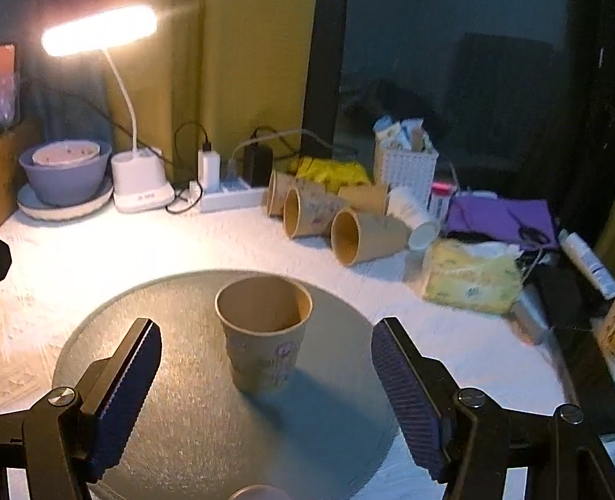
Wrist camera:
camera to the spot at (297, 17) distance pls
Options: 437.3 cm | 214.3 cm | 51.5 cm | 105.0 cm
51.5 cm
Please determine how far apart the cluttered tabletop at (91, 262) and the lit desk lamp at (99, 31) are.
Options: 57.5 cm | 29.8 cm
29.8 cm
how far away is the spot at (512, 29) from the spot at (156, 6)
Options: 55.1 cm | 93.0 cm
93.0 cm
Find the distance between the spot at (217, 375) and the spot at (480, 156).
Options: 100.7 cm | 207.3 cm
100.7 cm
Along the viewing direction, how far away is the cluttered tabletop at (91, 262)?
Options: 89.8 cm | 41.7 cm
41.7 cm
